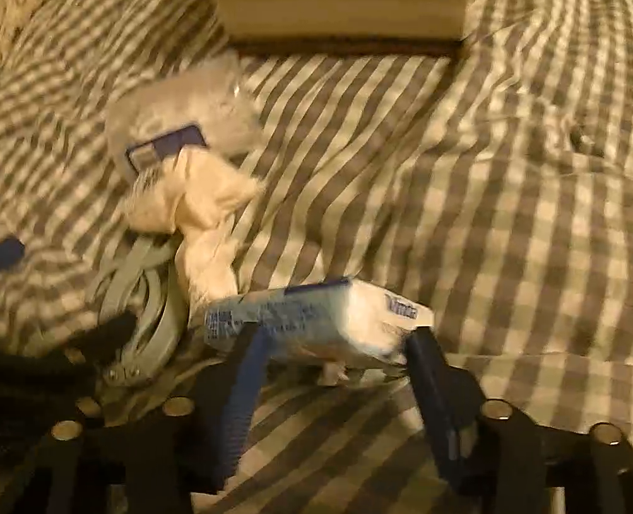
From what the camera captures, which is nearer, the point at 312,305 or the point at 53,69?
the point at 312,305

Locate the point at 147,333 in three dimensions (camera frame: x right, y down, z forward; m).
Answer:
(-0.090, 0.041, 0.192)

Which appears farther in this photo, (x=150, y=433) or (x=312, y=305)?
(x=312, y=305)

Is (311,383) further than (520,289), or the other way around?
(311,383)

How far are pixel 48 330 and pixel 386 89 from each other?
0.252 m

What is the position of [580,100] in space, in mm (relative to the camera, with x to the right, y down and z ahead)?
(191, -111, 218)

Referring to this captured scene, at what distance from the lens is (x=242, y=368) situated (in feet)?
0.312

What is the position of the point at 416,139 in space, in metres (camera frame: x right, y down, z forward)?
(0.051, -0.060, 0.188)

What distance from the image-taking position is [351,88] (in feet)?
0.801

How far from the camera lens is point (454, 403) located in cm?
8.2

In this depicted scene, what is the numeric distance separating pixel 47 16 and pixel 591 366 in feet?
1.944

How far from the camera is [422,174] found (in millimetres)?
187

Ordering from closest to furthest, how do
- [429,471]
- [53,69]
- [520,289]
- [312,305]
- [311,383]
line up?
[429,471] < [312,305] < [520,289] < [311,383] < [53,69]

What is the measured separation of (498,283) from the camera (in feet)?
0.502

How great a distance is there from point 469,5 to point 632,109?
14.6 cm

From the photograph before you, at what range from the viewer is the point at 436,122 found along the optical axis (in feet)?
0.614

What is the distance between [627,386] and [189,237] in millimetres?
199

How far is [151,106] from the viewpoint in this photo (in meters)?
0.219

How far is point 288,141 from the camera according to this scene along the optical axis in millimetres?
239

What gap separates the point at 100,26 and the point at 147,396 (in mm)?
386

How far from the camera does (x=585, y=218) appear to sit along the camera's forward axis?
0.150m

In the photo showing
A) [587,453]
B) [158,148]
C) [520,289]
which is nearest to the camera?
[587,453]

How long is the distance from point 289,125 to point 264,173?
1.49 inches
